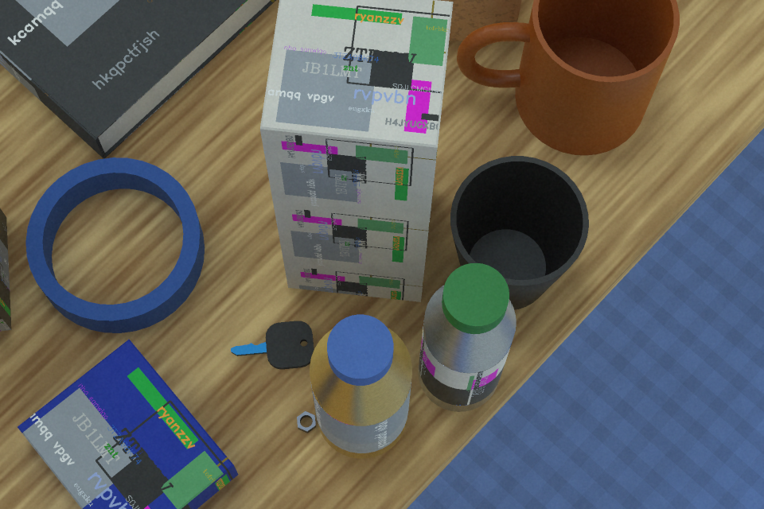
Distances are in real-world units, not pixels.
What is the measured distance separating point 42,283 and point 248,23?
199mm

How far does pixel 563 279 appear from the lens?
81.1 centimetres

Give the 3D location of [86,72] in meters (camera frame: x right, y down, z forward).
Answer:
(-0.166, -0.102, 0.819)

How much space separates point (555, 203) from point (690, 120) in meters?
0.124

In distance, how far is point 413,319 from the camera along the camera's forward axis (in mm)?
803

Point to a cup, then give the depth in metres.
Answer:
[520,223], 0.808 metres

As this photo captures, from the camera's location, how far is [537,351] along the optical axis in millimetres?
797

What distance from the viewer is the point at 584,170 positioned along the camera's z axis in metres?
0.832

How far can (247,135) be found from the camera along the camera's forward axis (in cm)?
83.8

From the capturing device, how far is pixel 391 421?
2.338ft

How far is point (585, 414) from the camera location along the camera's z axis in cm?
151.1

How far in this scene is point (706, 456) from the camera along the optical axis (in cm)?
149.8

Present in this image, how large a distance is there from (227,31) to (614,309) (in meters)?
0.800

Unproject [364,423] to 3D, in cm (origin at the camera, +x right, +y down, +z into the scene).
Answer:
(-0.8, 8.1, 69.6)

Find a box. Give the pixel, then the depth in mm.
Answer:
[127, 440], 752 mm

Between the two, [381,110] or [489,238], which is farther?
[489,238]

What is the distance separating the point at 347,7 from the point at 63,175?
0.820 ft

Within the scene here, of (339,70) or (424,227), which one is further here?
(424,227)

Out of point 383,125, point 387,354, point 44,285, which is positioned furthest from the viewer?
point 44,285
